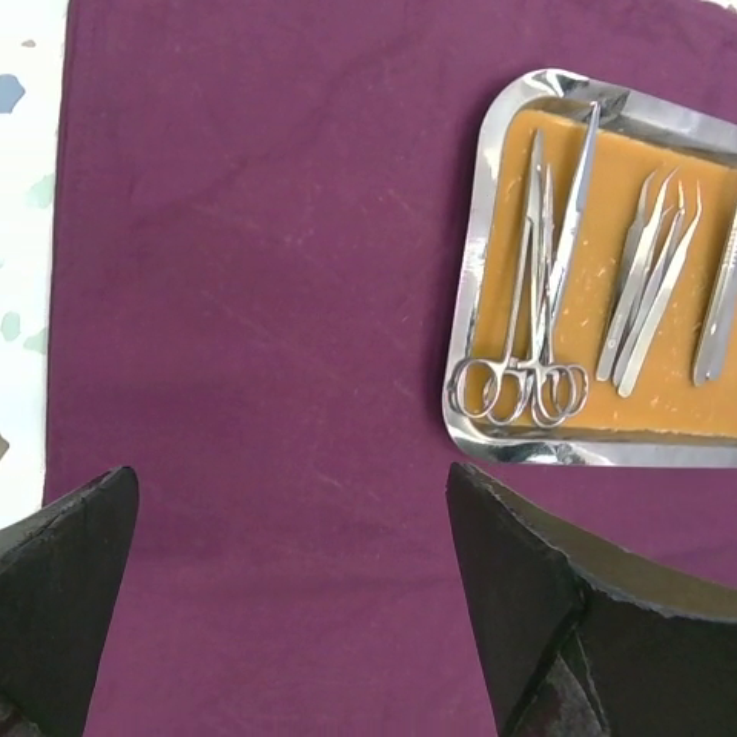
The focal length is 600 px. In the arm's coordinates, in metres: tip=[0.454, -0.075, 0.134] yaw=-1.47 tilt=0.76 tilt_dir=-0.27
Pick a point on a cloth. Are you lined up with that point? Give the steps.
Cloth: pixel (266, 154)
Going straight down, the gripper lands at: (215, 391)
Gap right in the image ≈ 0.022 m
Gap up in the image ≈ 0.099 m
Image right, in the arm's axes = (cos(yaw), sin(yaw)) = (cos(-1.47), sin(-1.47)) = (0.101, -0.995)
Image up, in the arm's axes = (-sin(yaw), cos(yaw)) = (0.995, 0.101)
Move = gap right × image right + gap up × image up = 0.022 × (0.101, -0.995) + 0.099 × (0.995, 0.101) = (0.101, -0.012) m
Target = tip + move = (0.454, -0.075) + (0.101, -0.012) = (0.555, -0.087) m
Length of the move = √(0.101² + (-0.012)²) = 0.102 m
Lined up (within 0.02 m)? 0.102 ≥ 0.02, so no
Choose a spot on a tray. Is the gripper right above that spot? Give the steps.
Tray: pixel (639, 115)
Going straight down, the gripper lands at: (215, 391)
Gap right in the image ≈ 0.217 m
Gap up in the image ≈ 0.134 m
Image right, in the arm's axes = (cos(yaw), sin(yaw)) = (cos(-1.47), sin(-1.47)) = (0.101, -0.995)
Image up, in the arm's axes = (-sin(yaw), cos(yaw)) = (0.995, 0.101)
Move = gap right × image right + gap up × image up = 0.217 × (0.101, -0.995) + 0.134 × (0.995, 0.101) = (0.155, -0.202) m
Target = tip + move = (0.454, -0.075) + (0.155, -0.202) = (0.609, -0.277) m
Length of the move = √(0.155² + (-0.202)²) = 0.255 m
Lined up (within 0.02 m)? 0.255 ≥ 0.02, so no
